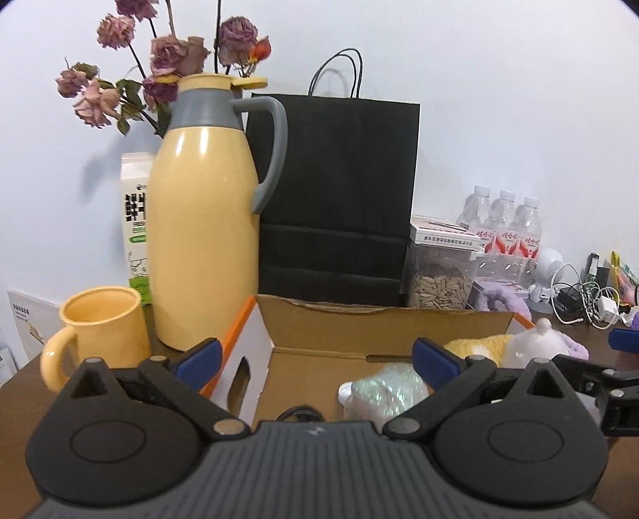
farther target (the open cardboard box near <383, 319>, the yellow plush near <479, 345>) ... The open cardboard box
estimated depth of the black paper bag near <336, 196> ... 42.3 cm
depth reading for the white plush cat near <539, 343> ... 20.3 cm
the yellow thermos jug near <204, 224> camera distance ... 28.3 cm
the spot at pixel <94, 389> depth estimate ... 7.2 cm
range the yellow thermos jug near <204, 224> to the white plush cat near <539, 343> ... 33.8 cm
